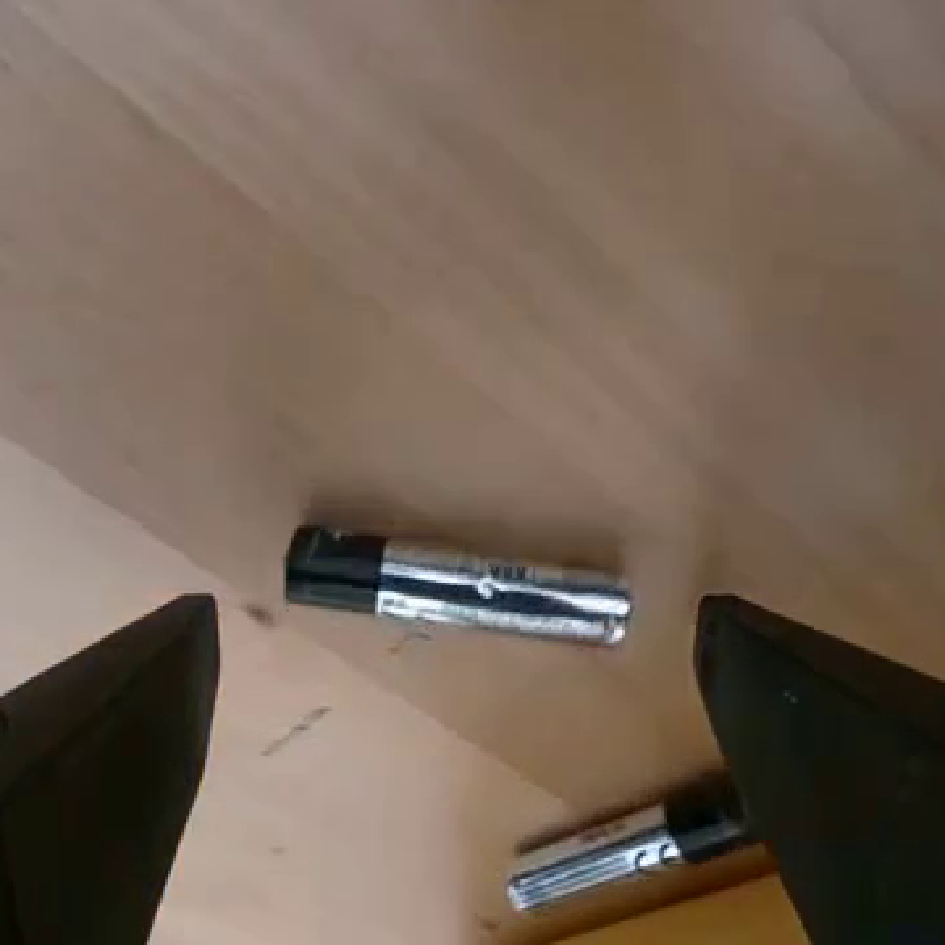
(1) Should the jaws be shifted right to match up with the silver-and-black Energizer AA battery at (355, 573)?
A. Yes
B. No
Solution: B. No
